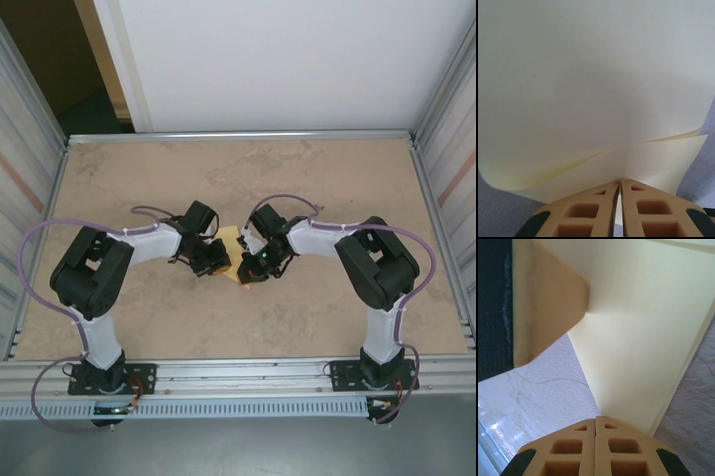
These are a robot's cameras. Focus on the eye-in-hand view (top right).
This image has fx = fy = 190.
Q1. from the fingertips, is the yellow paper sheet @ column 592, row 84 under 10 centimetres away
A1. Yes.

